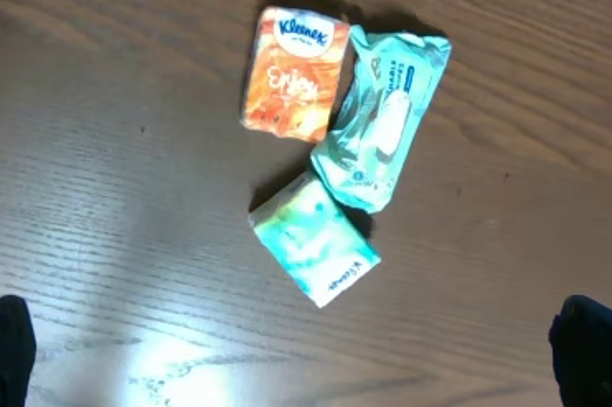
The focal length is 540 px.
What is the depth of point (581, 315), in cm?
8.5
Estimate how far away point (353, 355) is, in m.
0.391
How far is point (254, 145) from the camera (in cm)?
34.9
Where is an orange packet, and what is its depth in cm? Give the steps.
Pixel: (304, 38)
Endpoints: (282, 135), (307, 12)
Apparent size = √((307 - 282)² + (135 - 12)²) = 126 px
True size ≈ 7.3 cm
Depth = focal length · true size / apparent size = 540 · 7.3 / 126 = 31.3 cm
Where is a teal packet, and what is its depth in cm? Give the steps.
Pixel: (403, 58)
Endpoints: (349, 204), (403, 33)
Apparent size = √((403 - 349)² + (204 - 33)²) = 179 px
True size ≈ 11.1 cm
Depth = focal length · true size / apparent size = 540 · 11.1 / 179 = 33.5 cm
